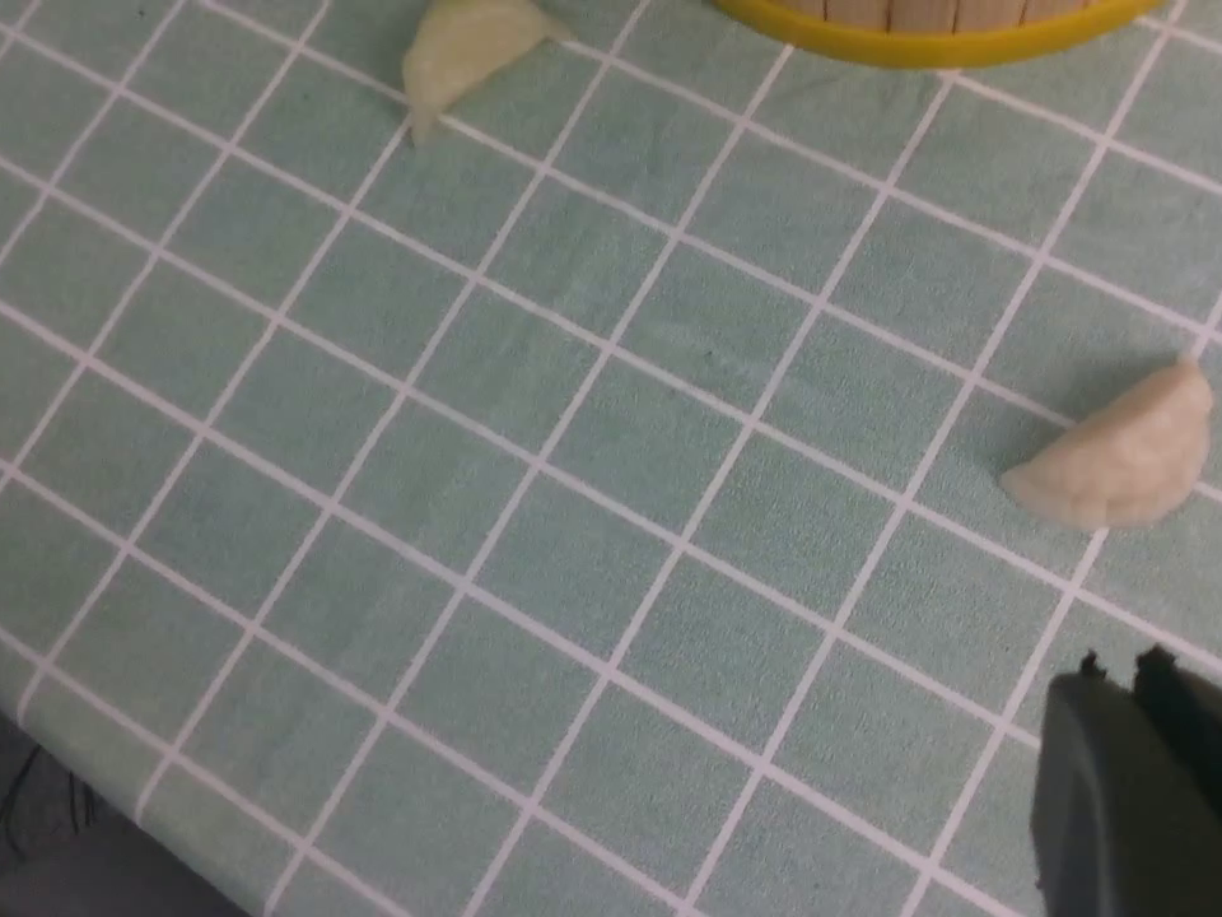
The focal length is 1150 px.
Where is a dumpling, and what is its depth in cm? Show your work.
Pixel: (1113, 475)
Edges: (1049, 518), (1211, 408)
Span in the image = √((1211 − 1049)² + (518 − 408)²) = 196 px
Real span ≈ 4.7 cm
Depth = focal length × real span / span in the image = 1150 × 4.7 / 196 = 27.6 cm
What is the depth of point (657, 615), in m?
0.311
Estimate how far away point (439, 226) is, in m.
0.349
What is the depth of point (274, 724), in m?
0.316
